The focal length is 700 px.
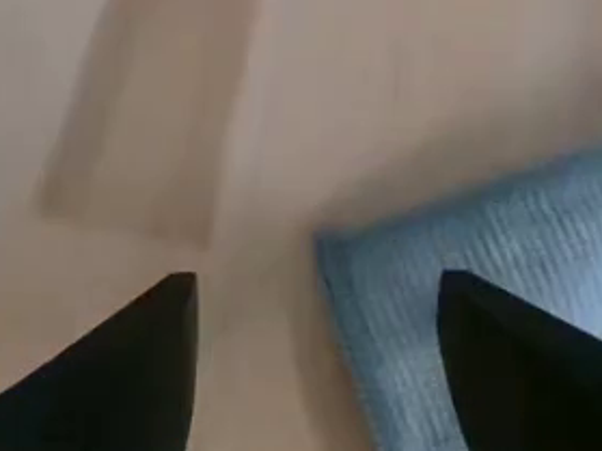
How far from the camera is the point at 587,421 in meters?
0.069

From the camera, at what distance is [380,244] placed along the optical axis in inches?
4.81

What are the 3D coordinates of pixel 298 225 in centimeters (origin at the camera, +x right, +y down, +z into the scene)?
(-0.1, 0.0, 12.4)

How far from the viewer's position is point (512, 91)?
0.423 ft

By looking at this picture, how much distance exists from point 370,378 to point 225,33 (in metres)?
0.066

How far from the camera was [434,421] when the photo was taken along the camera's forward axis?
4.80 inches

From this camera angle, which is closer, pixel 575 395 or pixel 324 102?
pixel 575 395

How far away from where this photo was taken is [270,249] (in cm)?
12.3

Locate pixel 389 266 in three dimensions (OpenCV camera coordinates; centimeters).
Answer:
(1.5, 0.7, 12.2)

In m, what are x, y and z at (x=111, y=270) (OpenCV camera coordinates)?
(-0.033, 0.008, 0.120)

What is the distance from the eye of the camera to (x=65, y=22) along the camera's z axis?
0.122 m

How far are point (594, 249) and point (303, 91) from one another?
0.188ft

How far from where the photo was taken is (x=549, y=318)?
8.9cm

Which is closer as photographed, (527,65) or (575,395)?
(575,395)

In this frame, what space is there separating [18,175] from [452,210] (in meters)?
0.076

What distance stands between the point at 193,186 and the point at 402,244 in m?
0.038

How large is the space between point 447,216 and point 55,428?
8.1 centimetres

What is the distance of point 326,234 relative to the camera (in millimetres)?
123

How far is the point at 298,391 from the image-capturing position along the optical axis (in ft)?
0.399
